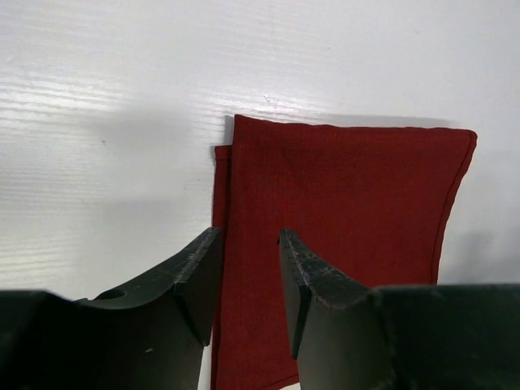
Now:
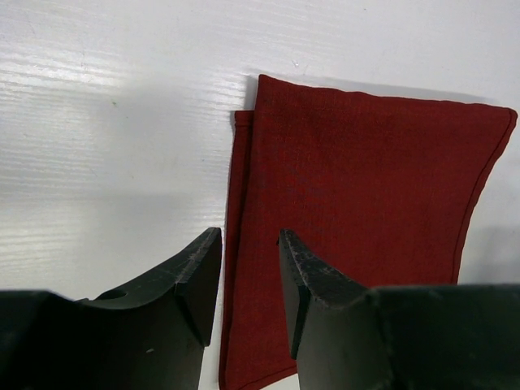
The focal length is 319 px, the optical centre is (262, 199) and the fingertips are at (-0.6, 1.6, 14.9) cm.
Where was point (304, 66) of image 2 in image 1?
[275, 100]
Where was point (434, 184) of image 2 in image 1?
[406, 202]
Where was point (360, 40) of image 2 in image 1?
[325, 75]
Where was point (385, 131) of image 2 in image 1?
[353, 157]
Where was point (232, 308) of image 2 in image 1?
[220, 325]
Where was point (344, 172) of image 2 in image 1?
[319, 196]
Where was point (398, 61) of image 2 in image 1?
[362, 92]
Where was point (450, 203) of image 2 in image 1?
[423, 218]
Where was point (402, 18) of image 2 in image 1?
[363, 53]
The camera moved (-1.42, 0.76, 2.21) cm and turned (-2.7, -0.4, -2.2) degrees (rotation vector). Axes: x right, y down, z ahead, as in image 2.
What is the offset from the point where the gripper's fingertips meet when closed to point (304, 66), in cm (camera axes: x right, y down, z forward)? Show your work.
Same point in image 1: (275, 100)
Lens distortion: small
Corrected for the turn = (275, 100) rotated by (2.7, 0.4, 2.2) degrees = (282, 84)
Disparity in x = 282 - 304 = -22 px
Pixels from centre = 282 - 262 = 20 px
Depth = (focal length * move right - pixels from centre * move ahead) / disparity = (319 * (-1.42) - 20 * 2.21) / (-22) = (-452.98 - 44.2) / (-22) = -497.18 / (-22) = 22.6 cm
Right of the camera = (x - centre x) * depth / focal length = (304 - 262) * 22.6 / 319 = 3.0 cm
Down from the camera = (y - centre y) * depth / focal length = (66 - 199) * 22.6 / 319 = -9.4 cm
From the fingertips = (right, down, depth) - fingertips = (3.0, -9.4, 22.6) - (-0.6, 1.6, 14.9) = (3.6, -11.0, 7.7) cm
Between the fingers? no
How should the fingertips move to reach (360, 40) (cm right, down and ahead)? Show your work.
Same point in image 1: (325, 75)
Lens distortion: small
Corrected for the turn = (325, 75) rotated by (2.7, 0.4, 2.2) degrees = (334, 60)
Disparity in x = 334 - 360 = -26 px
Pixels from centre = 334 - 262 = 72 px
Depth = (focal length * move right - pixels from centre * move ahead) / disparity = (319 * (-1.42) - 72 * 2.21) / (-26) = (-452.98 - 159.12) / (-26) = -612.1 / (-26) = 23.5 cm
Right of the camera: about 7.3 cm
Down from the camera: about -11.9 cm
From the fingertips = (right, down, depth) - fingertips = (7.3, -11.9, 23.5) - (-0.6, 1.6, 14.9) = (7.9, -13.5, 8.6) cm
Between the fingers? no
